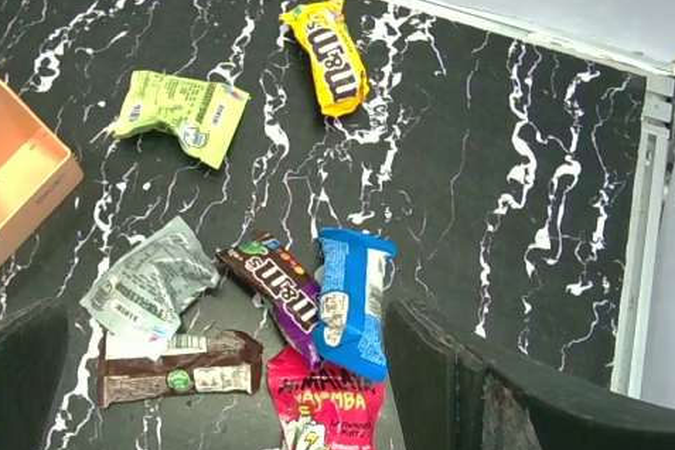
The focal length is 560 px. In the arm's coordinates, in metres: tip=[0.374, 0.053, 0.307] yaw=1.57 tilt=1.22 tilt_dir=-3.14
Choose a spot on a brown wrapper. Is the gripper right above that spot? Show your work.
Brown wrapper: pixel (222, 361)
Going straight down, the gripper lands at: (234, 396)
Offset right in the image ~ -0.008 m
Offset up in the image ~ 0.021 m
Image right, in the arm's axes = (cos(yaw), sin(yaw)) = (cos(1.57), sin(1.57)) = (0.001, 1.000)
Image up, in the arm's axes = (-sin(yaw), cos(yaw)) = (-1.000, 0.001)
Move = offset right * image right + offset up * image up = -0.008 * (0.001, 1.000) + 0.021 * (-1.000, 0.001) = (-0.021, -0.008) m
Goal = tip + move = (0.374, 0.053) + (-0.021, -0.008) = (0.353, 0.045) m
Length of the move = sqrt((-0.021)**2 + (-0.008)**2) = 0.022 m
Lined up (within 0.02 m)? 0.022 >= 0.02, so no
